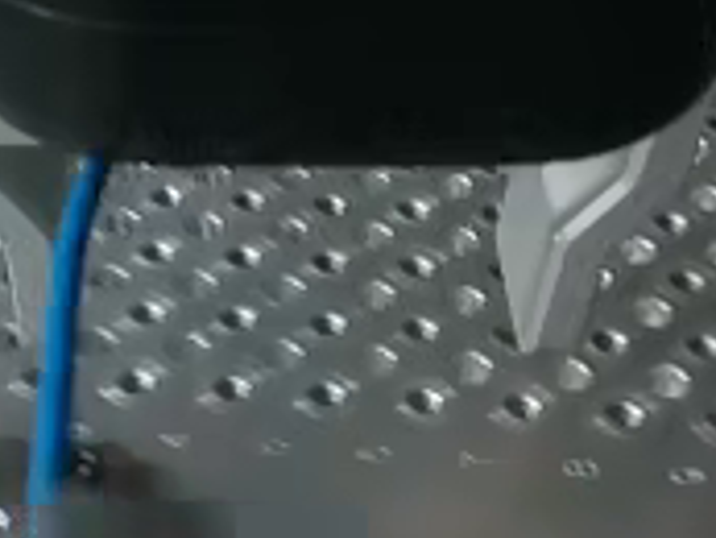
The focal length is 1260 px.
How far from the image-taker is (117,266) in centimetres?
28.4

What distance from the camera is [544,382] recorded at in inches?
10.63

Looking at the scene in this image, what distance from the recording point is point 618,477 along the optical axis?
25.4cm

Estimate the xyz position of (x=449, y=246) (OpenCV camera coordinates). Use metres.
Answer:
(0.021, -0.005, 0.299)

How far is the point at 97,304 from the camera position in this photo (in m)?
0.275

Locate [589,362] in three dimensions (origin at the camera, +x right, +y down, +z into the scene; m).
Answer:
(0.048, 0.020, 0.275)

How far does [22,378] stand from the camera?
0.845 feet

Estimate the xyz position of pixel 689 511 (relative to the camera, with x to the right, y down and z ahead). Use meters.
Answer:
(0.062, 0.046, 0.250)

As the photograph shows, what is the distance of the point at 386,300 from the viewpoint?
0.286 m

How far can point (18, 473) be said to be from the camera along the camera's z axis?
0.235 m

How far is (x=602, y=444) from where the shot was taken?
0.259 m

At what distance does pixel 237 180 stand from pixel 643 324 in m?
0.100

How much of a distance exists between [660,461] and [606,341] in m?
0.033

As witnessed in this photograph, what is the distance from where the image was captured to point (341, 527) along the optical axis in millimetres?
239
